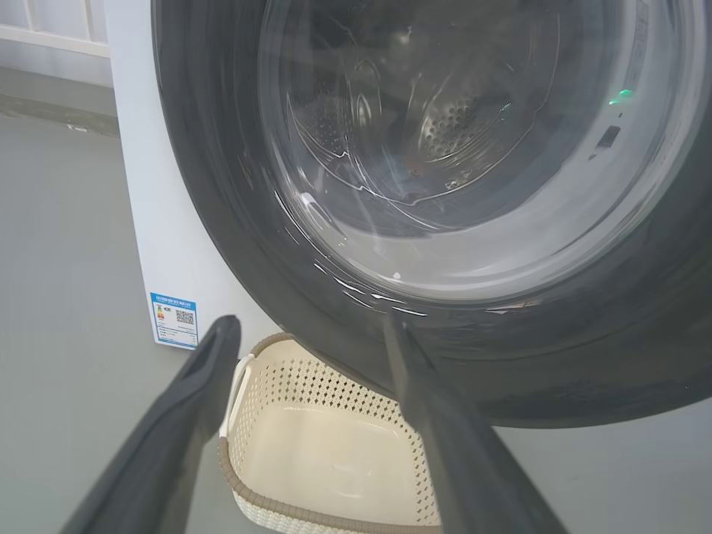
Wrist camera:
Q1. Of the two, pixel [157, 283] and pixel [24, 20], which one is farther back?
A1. That's pixel [24, 20].

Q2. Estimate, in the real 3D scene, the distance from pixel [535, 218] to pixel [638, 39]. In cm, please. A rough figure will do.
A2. I get 18cm.

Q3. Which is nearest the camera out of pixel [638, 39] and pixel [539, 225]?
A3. Pixel [638, 39] is nearer the lens.

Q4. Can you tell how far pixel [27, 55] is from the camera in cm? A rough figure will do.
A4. Close to 95cm.

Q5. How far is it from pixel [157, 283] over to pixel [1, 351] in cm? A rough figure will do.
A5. About 28cm.

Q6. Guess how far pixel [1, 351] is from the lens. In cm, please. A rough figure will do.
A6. I'd estimate 48cm.

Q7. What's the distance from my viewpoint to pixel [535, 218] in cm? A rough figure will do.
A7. The depth is 42cm.

